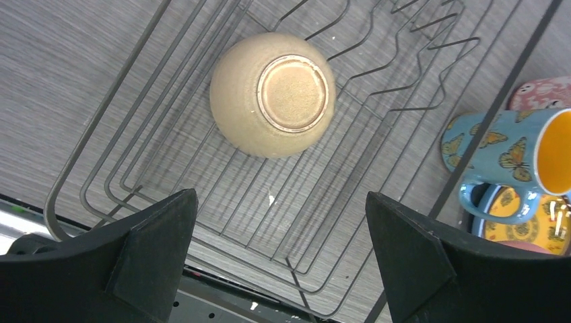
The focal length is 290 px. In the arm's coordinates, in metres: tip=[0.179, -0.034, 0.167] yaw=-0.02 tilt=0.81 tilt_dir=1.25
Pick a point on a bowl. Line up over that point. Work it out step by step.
Bowl: pixel (272, 84)
Spot straight below the gripper: (235, 163)
Offset right in the image: about 0.015 m
Offset up in the image: about 0.068 m
Image right, in the arm's axes = (cos(yaw), sin(yaw)) = (cos(-0.02), sin(-0.02)) = (1.000, -0.020)
Image up, in the arm's axes = (-sin(yaw), cos(yaw)) = (0.020, 1.000)
Move = offset right * image right + offset up * image up = 0.015 * (1.000, -0.020) + 0.068 * (0.020, 1.000) = (0.016, 0.068) m
New position = tip + move = (0.179, -0.034) + (0.016, 0.068) = (0.195, 0.034) m
Length of the move = sqrt(0.016^2 + 0.068^2) = 0.070 m
Lined up before moving (within 0.02 m)? 0.070 >= 0.02, so no
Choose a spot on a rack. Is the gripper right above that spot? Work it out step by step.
Rack: pixel (282, 240)
Spot straight below the gripper: (235, 163)
Offset right in the image: about 0.045 m
Offset up in the image: about -0.080 m
Image right, in the arm's axes = (cos(yaw), sin(yaw)) = (cos(-0.02), sin(-0.02)) = (1.000, -0.020)
Image up, in the arm's axes = (-sin(yaw), cos(yaw)) = (0.020, 1.000)
Move = offset right * image right + offset up * image up = 0.045 * (1.000, -0.020) + (-0.080) * (0.020, 1.000) = (0.043, -0.081) m
New position = tip + move = (0.179, -0.034) + (0.043, -0.081) = (0.222, -0.115) m
Length of the move = sqrt(0.043^2 + (-0.081)^2) = 0.092 m
Lined up (within 0.02 m)? 0.092 >= 0.02, so no
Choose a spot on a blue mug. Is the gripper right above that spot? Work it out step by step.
Blue mug: pixel (520, 161)
Spot straight below the gripper: (235, 163)
Offset right in the image: about 0.262 m
Offset up in the image: about 0.005 m
Image right, in the arm's axes = (cos(yaw), sin(yaw)) = (cos(-0.02), sin(-0.02)) = (1.000, -0.020)
Image up, in the arm's axes = (-sin(yaw), cos(yaw)) = (0.020, 1.000)
Move = offset right * image right + offset up * image up = 0.262 * (1.000, -0.020) + 0.005 * (0.020, 1.000) = (0.262, 0.000) m
New position = tip + move = (0.179, -0.034) + (0.262, 0.000) = (0.441, -0.034) m
Length of the move = sqrt(0.262^2 + 0.000^2) = 0.262 m
Lined up (within 0.02 m)? 0.262 >= 0.02, so no
